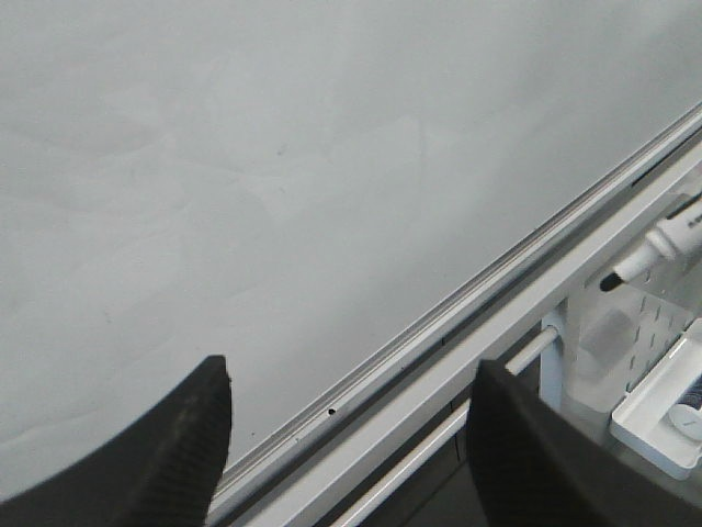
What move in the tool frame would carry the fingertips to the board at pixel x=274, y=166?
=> 2.4 cm to the left, 3.3 cm up, 7.7 cm forward
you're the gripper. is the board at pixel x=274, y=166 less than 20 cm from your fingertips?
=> yes
